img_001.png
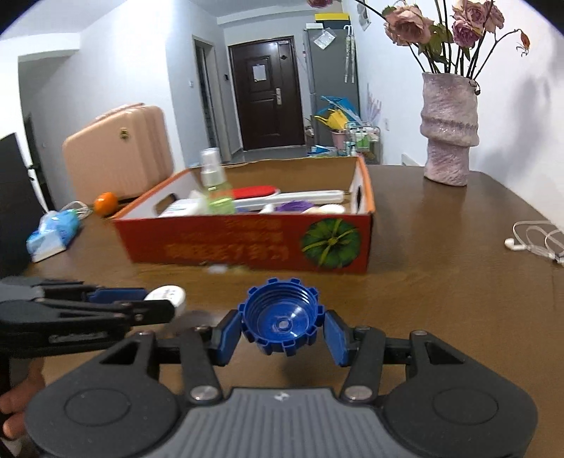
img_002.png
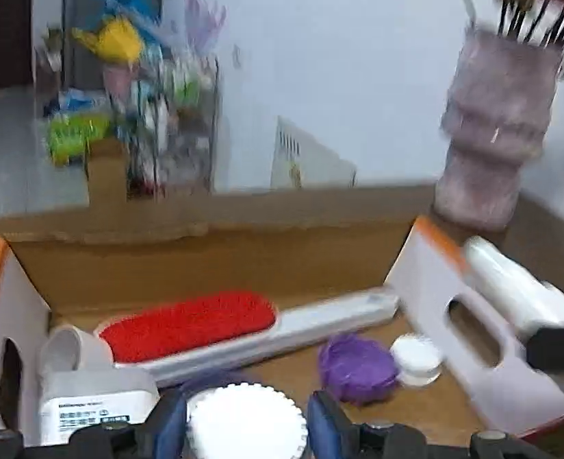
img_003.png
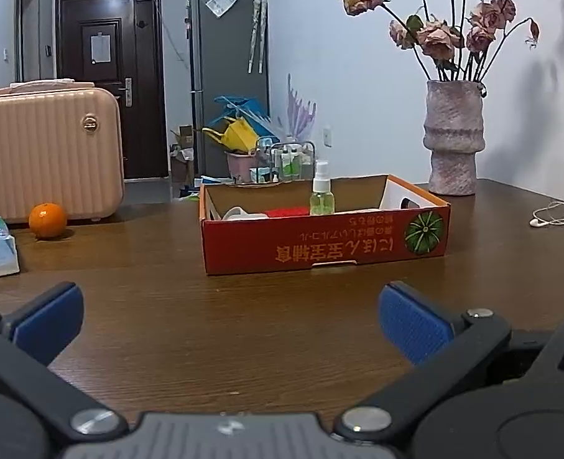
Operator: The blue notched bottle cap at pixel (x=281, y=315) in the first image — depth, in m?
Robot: The depth is 0.149 m.
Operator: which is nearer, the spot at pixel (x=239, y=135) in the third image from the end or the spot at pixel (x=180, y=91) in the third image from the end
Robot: That's the spot at pixel (x=180, y=91) in the third image from the end.
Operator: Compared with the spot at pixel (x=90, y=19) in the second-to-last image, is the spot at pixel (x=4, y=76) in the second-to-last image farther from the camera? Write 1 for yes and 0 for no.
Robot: 1
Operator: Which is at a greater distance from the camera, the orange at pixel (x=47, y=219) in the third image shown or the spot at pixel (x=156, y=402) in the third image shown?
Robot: The orange at pixel (x=47, y=219) in the third image shown, by depth.
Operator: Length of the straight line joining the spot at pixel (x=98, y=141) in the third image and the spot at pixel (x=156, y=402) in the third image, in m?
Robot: Best guess: 0.552 m.
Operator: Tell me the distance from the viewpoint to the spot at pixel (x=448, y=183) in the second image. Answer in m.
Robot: 0.632 m from the camera.
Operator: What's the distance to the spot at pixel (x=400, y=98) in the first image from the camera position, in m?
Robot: That's 1.250 m.
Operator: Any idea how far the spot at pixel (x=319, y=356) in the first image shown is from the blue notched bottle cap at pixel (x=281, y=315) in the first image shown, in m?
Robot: I'd say 0.071 m.
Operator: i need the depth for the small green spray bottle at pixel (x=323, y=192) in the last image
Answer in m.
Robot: The small green spray bottle at pixel (x=323, y=192) in the last image sits about 0.602 m away.
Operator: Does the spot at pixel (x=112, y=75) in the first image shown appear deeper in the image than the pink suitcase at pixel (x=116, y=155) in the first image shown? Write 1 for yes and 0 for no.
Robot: 1
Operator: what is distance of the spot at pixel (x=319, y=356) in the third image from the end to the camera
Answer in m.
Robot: It's about 0.195 m away.
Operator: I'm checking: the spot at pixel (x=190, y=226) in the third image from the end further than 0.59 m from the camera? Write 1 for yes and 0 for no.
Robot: 0
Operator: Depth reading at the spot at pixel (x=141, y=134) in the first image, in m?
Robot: I'd say 0.518 m.
